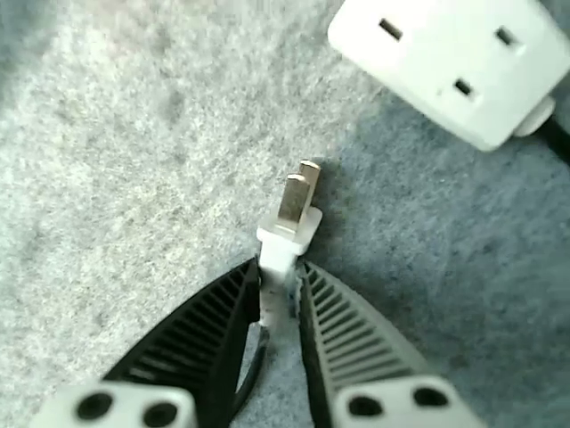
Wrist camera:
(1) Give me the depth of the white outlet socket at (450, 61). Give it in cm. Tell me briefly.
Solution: Somewhere near 8.8 cm.
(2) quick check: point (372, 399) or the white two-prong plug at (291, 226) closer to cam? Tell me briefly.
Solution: Point (372, 399) is closest.
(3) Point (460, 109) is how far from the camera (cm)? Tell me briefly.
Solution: That's 9.3 cm.
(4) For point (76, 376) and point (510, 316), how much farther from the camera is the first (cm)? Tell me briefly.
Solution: Looks like 2.2 cm.
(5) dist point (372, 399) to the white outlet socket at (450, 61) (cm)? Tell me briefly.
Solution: Approximately 7.1 cm.
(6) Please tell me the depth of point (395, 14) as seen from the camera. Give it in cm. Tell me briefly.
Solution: About 8.5 cm from the camera.
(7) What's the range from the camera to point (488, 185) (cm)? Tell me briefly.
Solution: 11.7 cm, roughly.
